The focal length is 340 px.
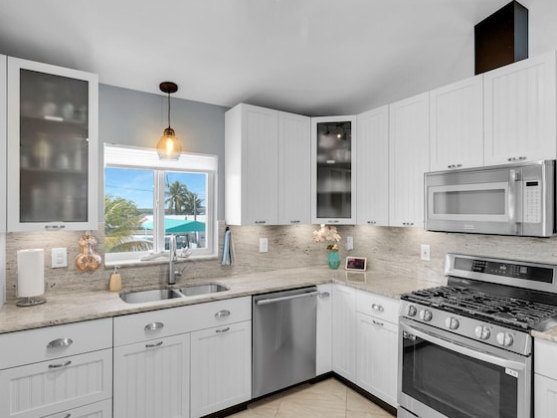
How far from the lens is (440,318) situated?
203 cm

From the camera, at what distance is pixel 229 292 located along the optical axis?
2464 millimetres

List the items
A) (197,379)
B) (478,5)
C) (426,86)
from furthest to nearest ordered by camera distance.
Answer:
(426,86)
(197,379)
(478,5)

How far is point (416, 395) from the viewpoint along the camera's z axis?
216 cm

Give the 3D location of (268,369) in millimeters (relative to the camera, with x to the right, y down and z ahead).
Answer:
(-78, 1227, 2601)

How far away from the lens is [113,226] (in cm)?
279

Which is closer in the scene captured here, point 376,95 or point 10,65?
point 10,65

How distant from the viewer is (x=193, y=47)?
2213mm

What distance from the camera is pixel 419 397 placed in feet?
7.03

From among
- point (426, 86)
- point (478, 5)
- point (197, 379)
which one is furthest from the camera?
point (426, 86)

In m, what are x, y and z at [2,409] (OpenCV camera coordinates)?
(-1.41, 1.02, 1.78)

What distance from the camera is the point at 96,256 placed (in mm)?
2538

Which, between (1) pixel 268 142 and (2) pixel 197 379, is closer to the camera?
(2) pixel 197 379

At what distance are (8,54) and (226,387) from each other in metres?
2.64

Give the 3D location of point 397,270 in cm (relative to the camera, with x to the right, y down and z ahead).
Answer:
(110, 57, 312)

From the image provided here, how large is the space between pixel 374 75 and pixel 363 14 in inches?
32.2

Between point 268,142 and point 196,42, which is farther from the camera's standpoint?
point 268,142

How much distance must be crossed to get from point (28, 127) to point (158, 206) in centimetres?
112

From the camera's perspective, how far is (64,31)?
2.00m

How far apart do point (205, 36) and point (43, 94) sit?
105 cm

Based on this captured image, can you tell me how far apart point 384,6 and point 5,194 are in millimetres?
2397

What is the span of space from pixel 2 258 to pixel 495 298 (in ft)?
10.4

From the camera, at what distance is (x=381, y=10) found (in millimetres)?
1924
